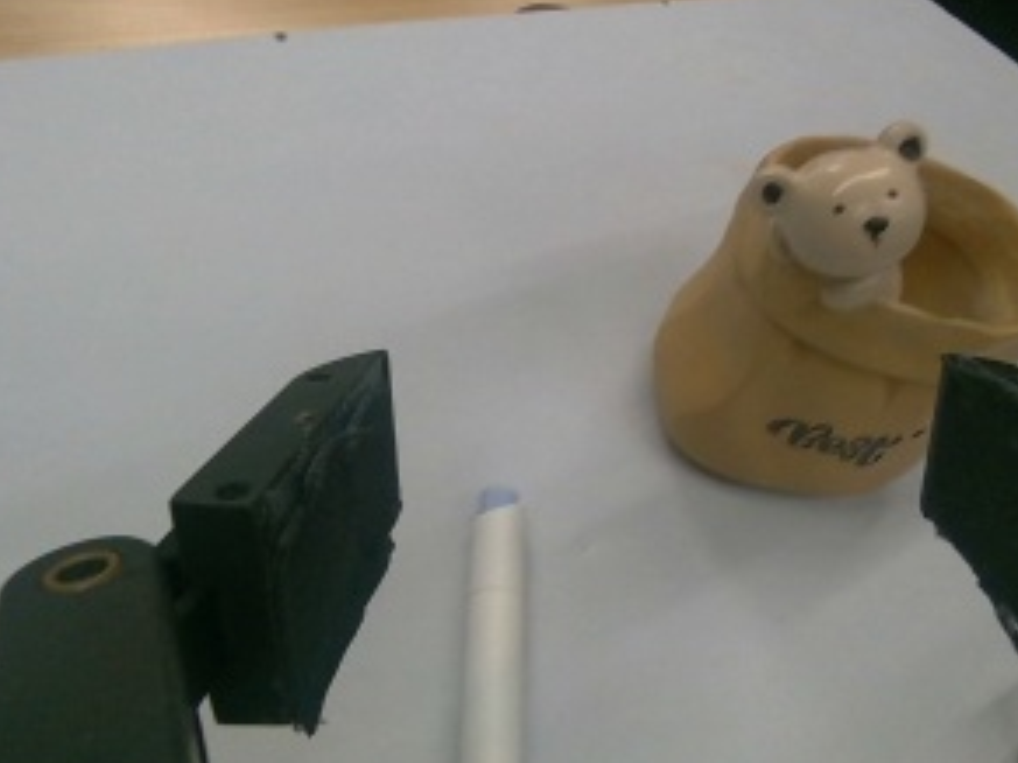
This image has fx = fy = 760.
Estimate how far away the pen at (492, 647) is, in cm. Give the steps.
Real span ≈ 1.3 cm
Edge pixels: (467, 647), (523, 648)
Span in the image = √((523 - 467)² + (648 - 647)²) = 56 px
Depth = focal length × real span / span in the image = 760 × 1.3 / 56 = 17.6 cm
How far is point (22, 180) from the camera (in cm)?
23.6
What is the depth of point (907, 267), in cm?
21.6
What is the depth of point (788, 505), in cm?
22.1
